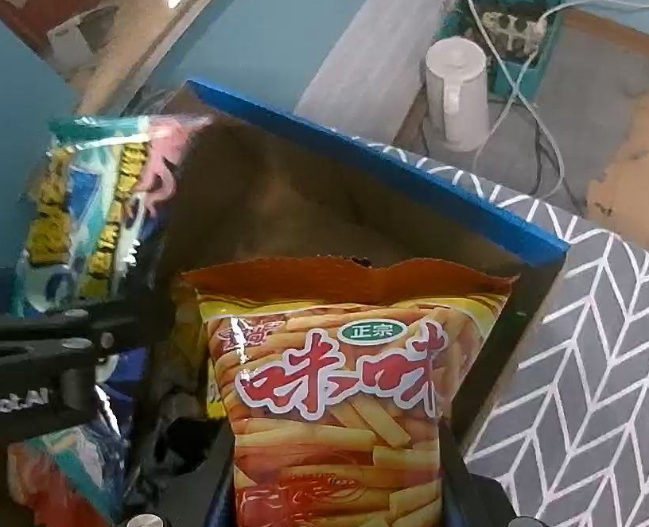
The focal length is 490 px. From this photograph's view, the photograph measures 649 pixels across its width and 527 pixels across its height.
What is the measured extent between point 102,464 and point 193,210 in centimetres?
19.6

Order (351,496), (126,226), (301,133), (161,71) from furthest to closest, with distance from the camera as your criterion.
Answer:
(161,71)
(301,133)
(126,226)
(351,496)

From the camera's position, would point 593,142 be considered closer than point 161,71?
No

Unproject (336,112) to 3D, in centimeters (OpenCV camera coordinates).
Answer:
(2.1, -26.9, 84.5)

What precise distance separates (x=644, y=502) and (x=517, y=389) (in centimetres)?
10.8

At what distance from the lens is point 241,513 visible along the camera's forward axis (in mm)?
86

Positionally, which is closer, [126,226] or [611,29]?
[126,226]

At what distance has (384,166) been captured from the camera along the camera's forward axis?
211 mm

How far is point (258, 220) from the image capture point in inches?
13.59

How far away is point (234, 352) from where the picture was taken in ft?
0.335

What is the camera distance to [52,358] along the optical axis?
0.098m

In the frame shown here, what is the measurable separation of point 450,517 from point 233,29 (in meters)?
0.587

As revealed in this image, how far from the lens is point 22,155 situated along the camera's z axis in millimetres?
375

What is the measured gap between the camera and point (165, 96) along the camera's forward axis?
421 millimetres

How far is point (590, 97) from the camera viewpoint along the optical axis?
3.465ft

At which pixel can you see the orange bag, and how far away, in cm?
(338, 434), 8.9 cm

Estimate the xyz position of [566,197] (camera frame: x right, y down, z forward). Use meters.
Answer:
(0.535, -0.157, 0.993)

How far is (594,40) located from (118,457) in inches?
56.31
